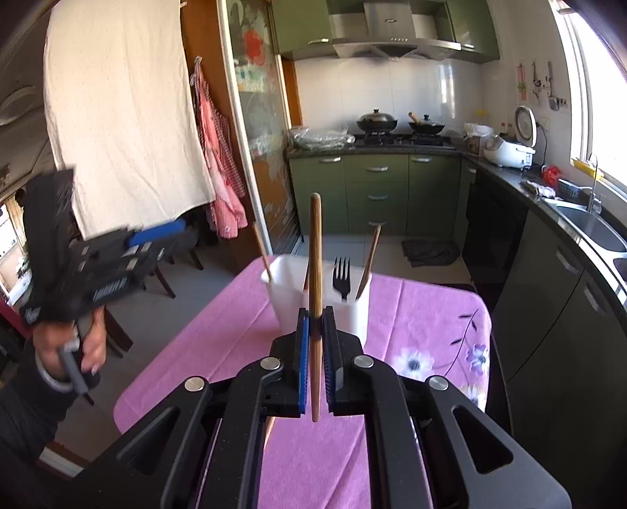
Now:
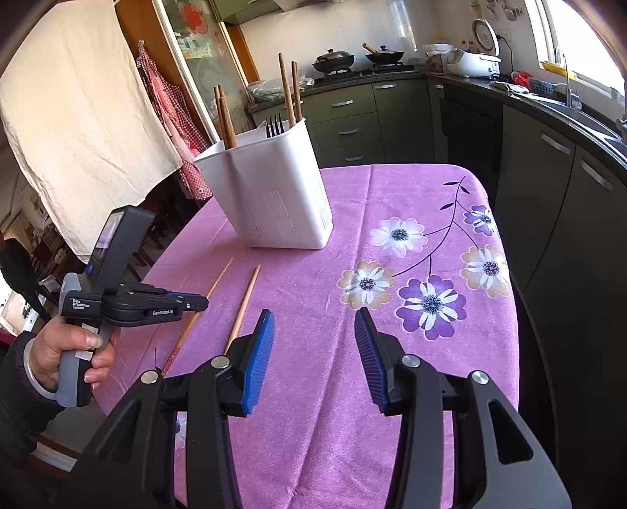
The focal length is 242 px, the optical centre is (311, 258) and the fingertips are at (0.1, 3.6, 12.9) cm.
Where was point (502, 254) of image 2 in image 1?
[485, 391]
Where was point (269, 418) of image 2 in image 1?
[301, 484]
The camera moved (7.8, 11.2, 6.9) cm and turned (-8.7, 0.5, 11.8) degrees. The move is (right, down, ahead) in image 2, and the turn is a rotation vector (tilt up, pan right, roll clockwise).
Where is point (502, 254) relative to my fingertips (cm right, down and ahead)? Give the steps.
In image 1: (485, 391)
Lens distortion: too large to triangulate
Depth by eye ≈ 21.5 cm
Right of the camera ≈ 22.1 cm
Down from the camera ≈ -0.4 cm
From the fingertips = (right, down, depth) - fingertips = (22.1, -0.4, 21.5) - (0.1, 3.6, 12.9) = (22.0, -4.0, 8.6) cm
Would the fingertips close on that exact spot? no
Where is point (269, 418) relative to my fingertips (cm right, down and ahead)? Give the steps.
In image 1: (301, 484)
Lens distortion: too large to triangulate
Depth by eye ≈ 17.8 cm
Right of the camera ≈ -3.7 cm
Down from the camera ≈ 14.2 cm
From the fingertips = (right, down, depth) - fingertips = (-3.7, 14.2, 17.8) - (0.1, 3.6, 12.9) = (-3.8, 10.6, 4.9) cm
Would the fingertips close on that exact spot? no
